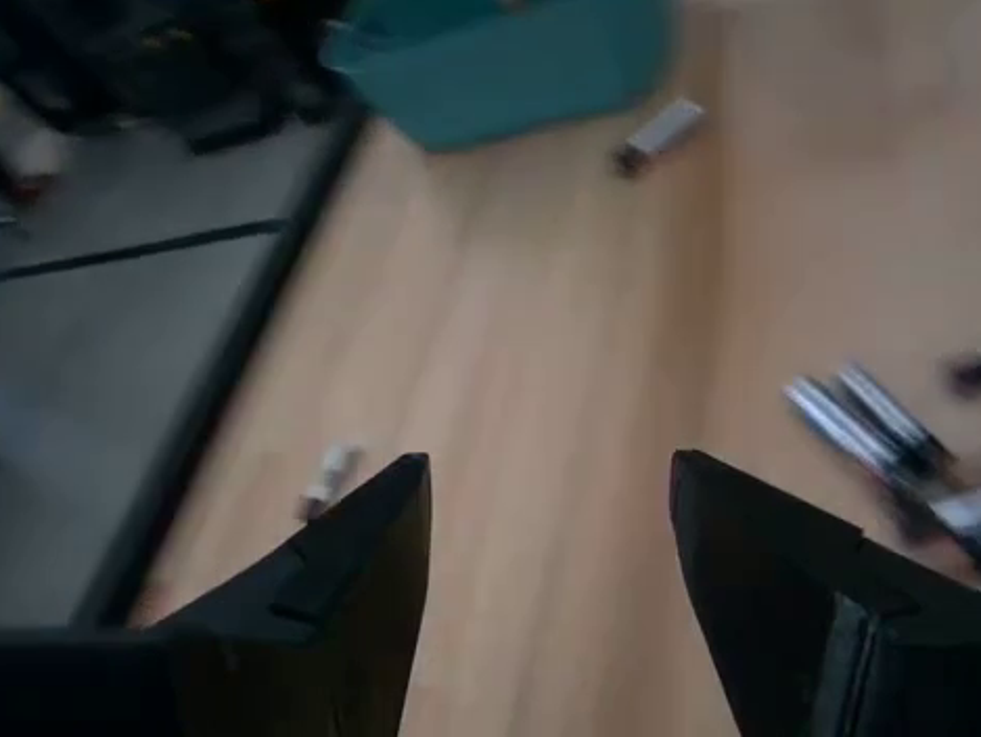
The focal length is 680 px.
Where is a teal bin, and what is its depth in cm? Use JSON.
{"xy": [471, 70], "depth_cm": 37.2}
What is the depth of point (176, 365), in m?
2.044
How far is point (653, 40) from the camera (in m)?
0.354
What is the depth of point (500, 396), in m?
0.309
